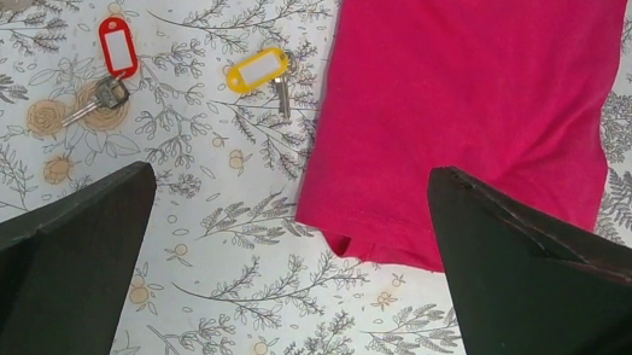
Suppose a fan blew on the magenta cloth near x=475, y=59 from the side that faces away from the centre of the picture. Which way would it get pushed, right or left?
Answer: left
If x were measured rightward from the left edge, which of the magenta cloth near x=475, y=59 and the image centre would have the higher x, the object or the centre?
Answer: the object
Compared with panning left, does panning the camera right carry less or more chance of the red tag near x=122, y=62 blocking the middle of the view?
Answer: less
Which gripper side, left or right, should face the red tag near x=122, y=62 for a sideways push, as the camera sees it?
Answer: left
